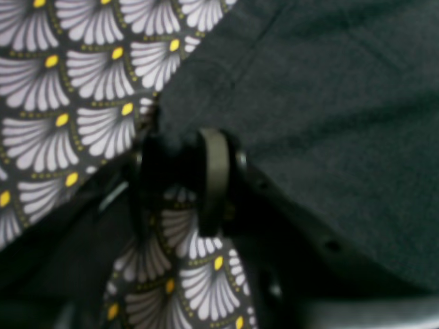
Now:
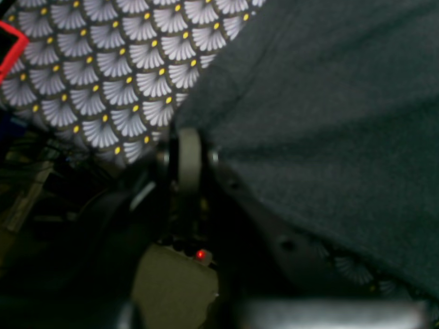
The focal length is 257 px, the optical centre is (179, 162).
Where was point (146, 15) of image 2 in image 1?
out of view
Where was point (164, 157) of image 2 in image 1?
on the gripper
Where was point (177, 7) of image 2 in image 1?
out of view
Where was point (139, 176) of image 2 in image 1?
on the gripper
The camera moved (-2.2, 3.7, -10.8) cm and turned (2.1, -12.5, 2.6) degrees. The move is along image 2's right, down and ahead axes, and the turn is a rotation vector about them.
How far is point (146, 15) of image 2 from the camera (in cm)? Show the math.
In image 1: out of view, so can't triangulate
Depth ≈ 22.8 cm
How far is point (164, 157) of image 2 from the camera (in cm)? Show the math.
In image 1: it moves with the camera, so can't triangulate
Depth ≈ 9.9 cm
